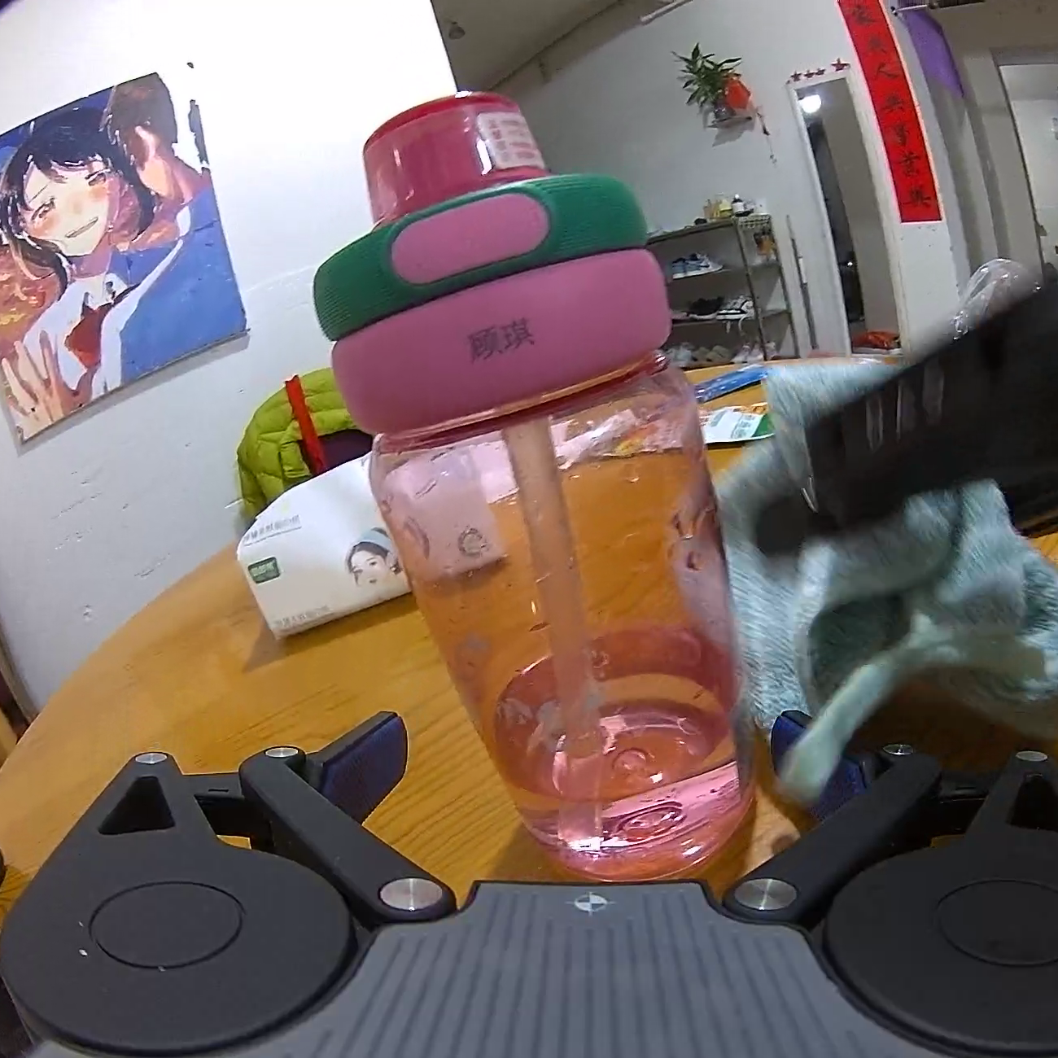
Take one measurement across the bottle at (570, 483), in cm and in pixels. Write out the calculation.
Real span ≈ 6.8 cm
Endpoints: (392, 533), (703, 446)
Span in pixels = √((703 - 392)² + (533 - 446)²) = 323 px
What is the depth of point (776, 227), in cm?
306.3
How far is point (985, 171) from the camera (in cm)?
258.7
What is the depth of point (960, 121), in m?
2.347
